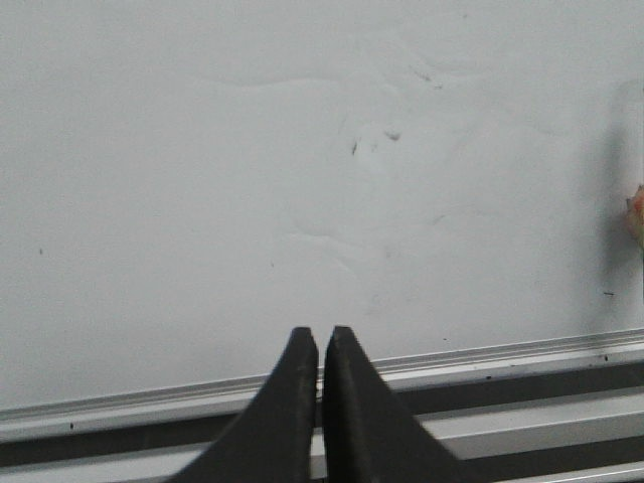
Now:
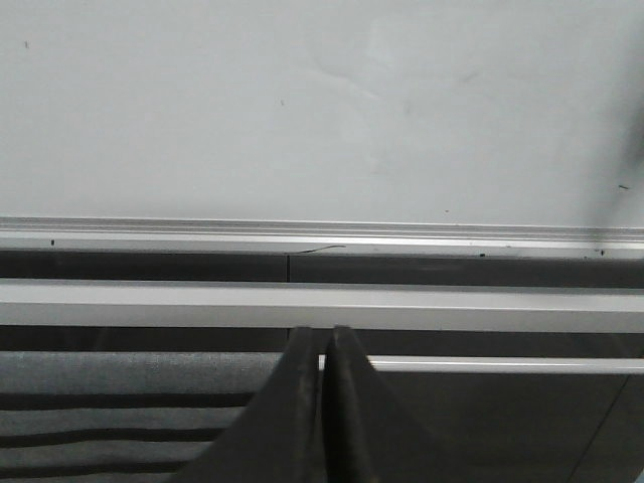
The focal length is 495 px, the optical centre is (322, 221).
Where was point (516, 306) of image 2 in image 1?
[537, 423]
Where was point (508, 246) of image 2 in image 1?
[512, 364]
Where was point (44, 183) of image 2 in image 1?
[57, 370]
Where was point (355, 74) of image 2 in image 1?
[334, 232]
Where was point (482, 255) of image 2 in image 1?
[488, 377]
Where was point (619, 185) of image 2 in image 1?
[603, 292]
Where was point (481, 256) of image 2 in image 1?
[488, 378]
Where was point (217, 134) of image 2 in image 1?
[216, 301]
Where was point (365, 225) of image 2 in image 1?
hidden
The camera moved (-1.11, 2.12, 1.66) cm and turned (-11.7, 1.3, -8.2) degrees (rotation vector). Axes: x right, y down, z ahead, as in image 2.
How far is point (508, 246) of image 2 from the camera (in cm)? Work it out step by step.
Same point in image 1: (512, 364)
Lens distortion: small
With the camera's turn undone = (512, 364) rotated by (11.7, -1.3, 8.2) degrees = (478, 282)
Shift in y = 282 - 246 = 36 px
Pixels from centre = 282 - 221 = 61 px
Depth = (focal length * move down - pixels from centre * move ahead) / shift = (495 * 2.12 - 61 * 1.66) / 36 = (1049.4 - 101.26) / 36 = 948.14 / 36 = 26.3 cm
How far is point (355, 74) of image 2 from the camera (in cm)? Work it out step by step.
Same point in image 1: (334, 232)
Lens distortion: small
With the camera's turn undone = (334, 232) rotated by (11.7, -1.3, 8.2) degrees = (328, 131)
Shift in y = 131 - 74 = 57 px
Pixels from centre = 131 - 221 = -90 px
Depth = (focal length * move down - pixels from centre * move ahead) / shift = (495 * 2.12 - (-90) * 1.66) / 57 = (1049.4 - (-149.4)) / 57 = 1198.8 / 57 = 21.0 cm
